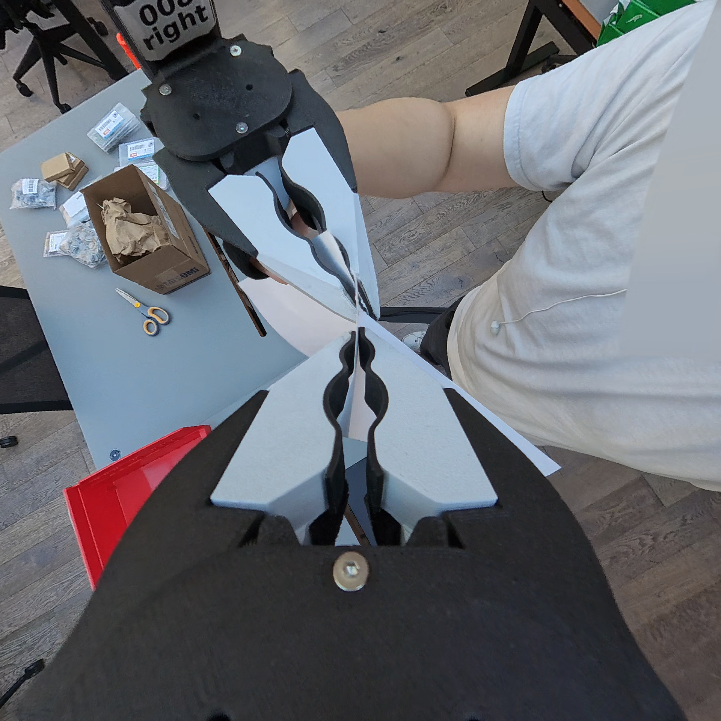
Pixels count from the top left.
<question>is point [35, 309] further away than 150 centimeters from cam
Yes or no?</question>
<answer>No</answer>
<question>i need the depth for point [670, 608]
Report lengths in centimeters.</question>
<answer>130.4 centimeters</answer>
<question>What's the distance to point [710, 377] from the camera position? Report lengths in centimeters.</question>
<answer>24.5 centimeters</answer>
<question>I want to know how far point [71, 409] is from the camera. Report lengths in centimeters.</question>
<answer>98.7 centimeters</answer>
